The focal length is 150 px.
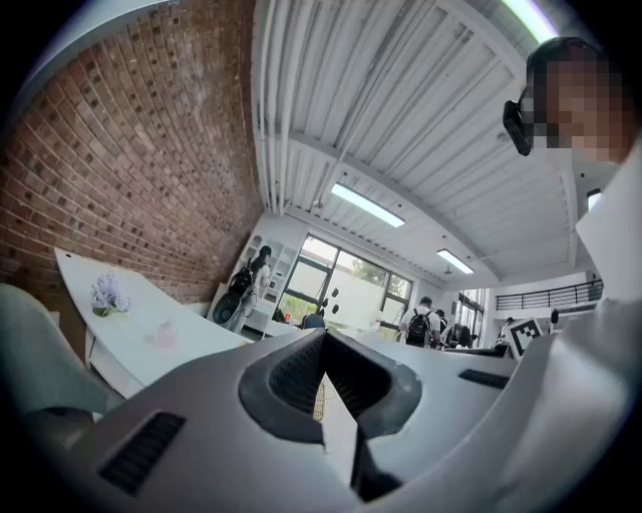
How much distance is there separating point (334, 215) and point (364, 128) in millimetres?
2023

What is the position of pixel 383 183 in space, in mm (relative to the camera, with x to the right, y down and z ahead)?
(789, -931, 1833)

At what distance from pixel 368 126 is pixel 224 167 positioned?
1.668 meters

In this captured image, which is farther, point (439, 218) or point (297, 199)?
point (297, 199)

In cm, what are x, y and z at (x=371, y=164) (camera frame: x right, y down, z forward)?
(64.6, -121.6, 184.4)

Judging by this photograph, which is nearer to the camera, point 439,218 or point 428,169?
point 428,169

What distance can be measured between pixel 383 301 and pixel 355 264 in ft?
4.378

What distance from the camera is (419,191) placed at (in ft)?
6.266

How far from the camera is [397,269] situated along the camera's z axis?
13.644 feet

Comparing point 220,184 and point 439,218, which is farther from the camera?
point 439,218

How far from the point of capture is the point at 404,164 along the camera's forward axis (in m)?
1.644

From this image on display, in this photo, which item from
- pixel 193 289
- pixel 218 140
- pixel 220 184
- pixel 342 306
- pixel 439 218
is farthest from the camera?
pixel 342 306

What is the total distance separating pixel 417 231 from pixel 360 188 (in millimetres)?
1480

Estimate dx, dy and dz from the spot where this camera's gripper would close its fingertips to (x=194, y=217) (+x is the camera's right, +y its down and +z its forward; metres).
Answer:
(-1.325, -0.418, 1.129)

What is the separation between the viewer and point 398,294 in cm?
416.4

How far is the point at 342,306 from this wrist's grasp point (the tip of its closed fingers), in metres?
3.825

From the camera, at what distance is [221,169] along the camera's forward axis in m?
1.310

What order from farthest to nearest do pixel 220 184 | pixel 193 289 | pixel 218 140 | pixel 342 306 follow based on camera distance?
pixel 342 306 → pixel 193 289 → pixel 220 184 → pixel 218 140

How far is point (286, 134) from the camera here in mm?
1406

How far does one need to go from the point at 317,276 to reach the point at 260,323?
5.567 ft

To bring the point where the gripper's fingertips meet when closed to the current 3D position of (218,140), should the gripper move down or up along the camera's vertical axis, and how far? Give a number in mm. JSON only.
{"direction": "up", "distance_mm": 1101}

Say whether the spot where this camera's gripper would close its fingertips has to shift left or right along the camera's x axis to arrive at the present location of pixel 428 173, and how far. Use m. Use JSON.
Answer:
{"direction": "right", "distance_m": 1.345}

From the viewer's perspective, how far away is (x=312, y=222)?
3522 mm

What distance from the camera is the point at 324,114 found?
139.9 centimetres

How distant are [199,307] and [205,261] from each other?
79.0 centimetres

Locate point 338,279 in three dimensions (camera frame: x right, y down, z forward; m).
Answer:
(0.368, 0.648, 3.820)

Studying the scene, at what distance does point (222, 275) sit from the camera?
2.421 metres
